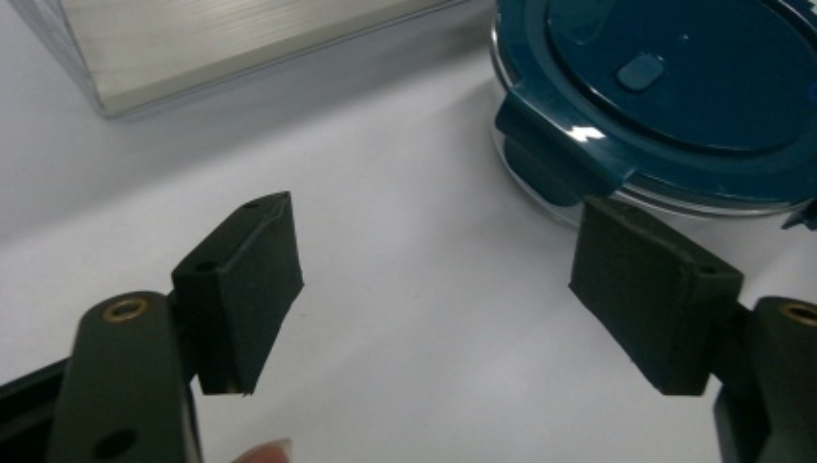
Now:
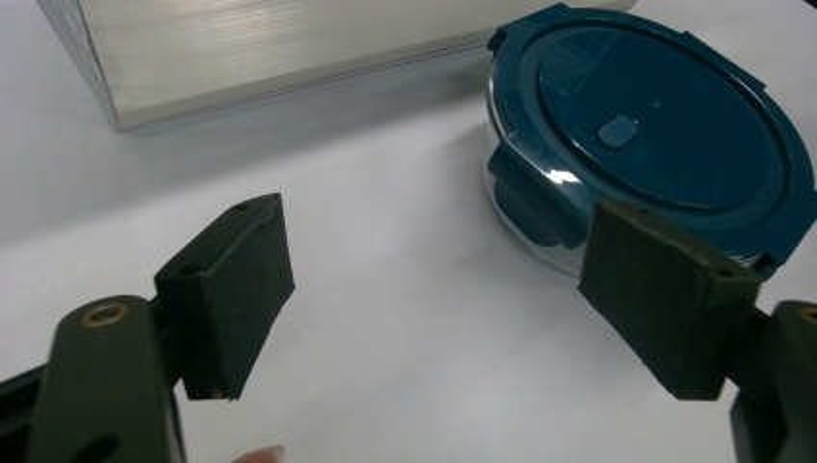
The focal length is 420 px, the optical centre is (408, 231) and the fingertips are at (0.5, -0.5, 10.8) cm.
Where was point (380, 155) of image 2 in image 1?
[381, 122]
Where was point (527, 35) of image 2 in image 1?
out of view
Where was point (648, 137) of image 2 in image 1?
[676, 75]
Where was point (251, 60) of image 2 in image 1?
[237, 32]
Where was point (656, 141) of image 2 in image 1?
[685, 79]
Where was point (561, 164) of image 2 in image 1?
[577, 115]
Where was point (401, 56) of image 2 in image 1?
[397, 14]
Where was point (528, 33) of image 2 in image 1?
out of view
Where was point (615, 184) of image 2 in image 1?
[639, 131]
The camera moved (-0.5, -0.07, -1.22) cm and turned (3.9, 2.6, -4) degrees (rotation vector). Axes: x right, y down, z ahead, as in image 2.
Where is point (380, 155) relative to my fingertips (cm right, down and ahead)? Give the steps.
In image 1: (381, 122)
Lens distortion: small
Corrected for the turn = (381, 122) rotated by (-3.9, -2.6, 4) degrees = (369, 149)
Parallax in x = 369 − 380 = -11 px
Pixels from centre = 369 − 408 = -39 px
Depth = (focal length × move right − pixels from centre × move ahead) ÷ parallax = (420 × (-0.5) − (-39) × (-1.22)) ÷ (-11) = (-210 − 47.58) ÷ (-11) = -257.58 ÷ (-11) = 23.4 cm
Right of the camera = (x − centre x) × depth ÷ focal length = (380 − 408) × 23.4 ÷ 420 = -1.6 cm
Down from the camera = (y − centre y) × depth ÷ focal length = (155 − 231) × 23.4 ÷ 420 = -4.2 cm
From the fingertips = (right, down, depth) − fingertips = (-1.6, -4.2, 23.4) − (0.5, -0.5, 10.8) = (-2.1, -3.7, 12.6) cm
Between the fingers? no
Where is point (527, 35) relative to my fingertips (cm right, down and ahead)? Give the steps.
In image 1: out of view, so can't triangulate
Depth by eye ≈ 19.6 cm
Right of the camera = (x − centre x) × depth ÷ focal length = (527 − 408) × 19.6 ÷ 420 = 5.6 cm
Down from the camera = (y − centre y) × depth ÷ focal length = (35 − 231) × 19.6 ÷ 420 = -9.1 cm
From the fingertips = (right, down, depth) − fingertips = (5.6, -9.1, 19.6) − (0.5, -0.5, 10.8) = (5.1, -8.6, 8.8) cm
Between the fingers? no
